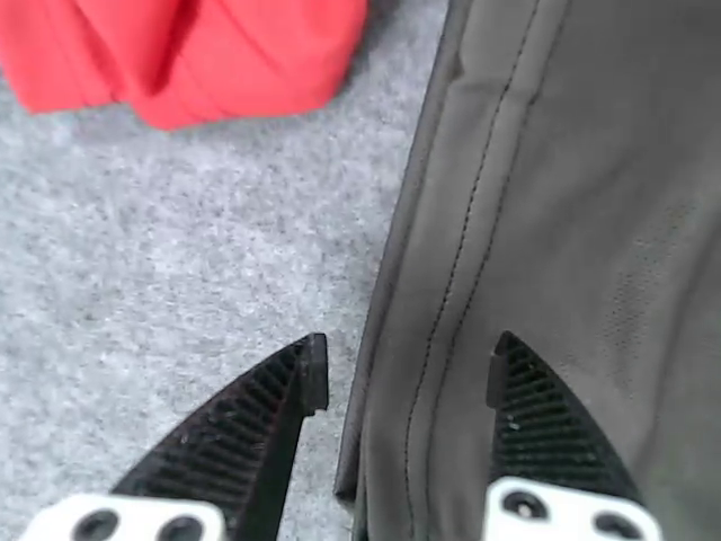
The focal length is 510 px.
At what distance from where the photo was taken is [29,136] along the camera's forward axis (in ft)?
0.406

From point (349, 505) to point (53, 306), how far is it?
103mm

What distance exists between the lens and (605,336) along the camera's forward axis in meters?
0.137

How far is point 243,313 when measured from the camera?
0.138 meters

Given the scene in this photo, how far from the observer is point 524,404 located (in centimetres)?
9.9

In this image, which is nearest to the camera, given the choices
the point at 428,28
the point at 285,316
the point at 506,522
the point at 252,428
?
the point at 506,522

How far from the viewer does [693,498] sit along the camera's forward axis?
0.142 meters

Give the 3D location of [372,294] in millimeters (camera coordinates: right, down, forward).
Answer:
(6, 8, 135)

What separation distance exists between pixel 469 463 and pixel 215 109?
0.387 ft

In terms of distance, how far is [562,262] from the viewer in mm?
131

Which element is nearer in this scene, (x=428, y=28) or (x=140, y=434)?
(x=428, y=28)

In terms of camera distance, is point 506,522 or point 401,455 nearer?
point 506,522

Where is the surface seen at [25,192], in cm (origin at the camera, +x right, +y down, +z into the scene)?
(-8.1, -1.8, 12.8)

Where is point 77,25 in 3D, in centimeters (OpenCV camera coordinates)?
(-5.1, -4.5, 9.6)

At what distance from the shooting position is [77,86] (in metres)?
0.103

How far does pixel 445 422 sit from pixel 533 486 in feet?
0.234

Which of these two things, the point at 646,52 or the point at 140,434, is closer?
the point at 646,52

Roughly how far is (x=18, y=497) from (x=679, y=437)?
0.656 ft

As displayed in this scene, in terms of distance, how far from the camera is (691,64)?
0.114 meters

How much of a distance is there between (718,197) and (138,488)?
139 mm

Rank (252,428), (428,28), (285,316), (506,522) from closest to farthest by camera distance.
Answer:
(506,522) → (252,428) → (428,28) → (285,316)

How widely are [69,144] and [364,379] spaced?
9.6 centimetres

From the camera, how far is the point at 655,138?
120 millimetres
